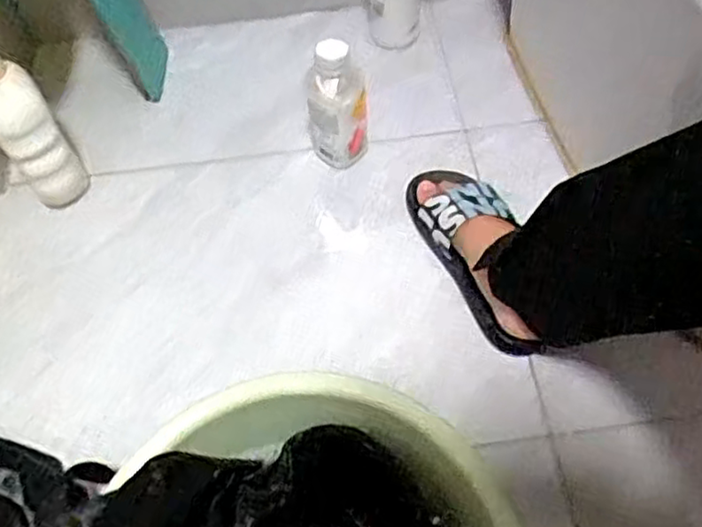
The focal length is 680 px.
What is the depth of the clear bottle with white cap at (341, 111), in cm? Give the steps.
Edge pixels: (333, 38), (340, 169)
Real size ≈ 16.1 cm
Size in the image = √((340 − 333)² + (169 − 38)²) = 131 px
Distance = focal length × real size ÷ size in the image = 680 × 16.1 ÷ 131 = 83.6 cm
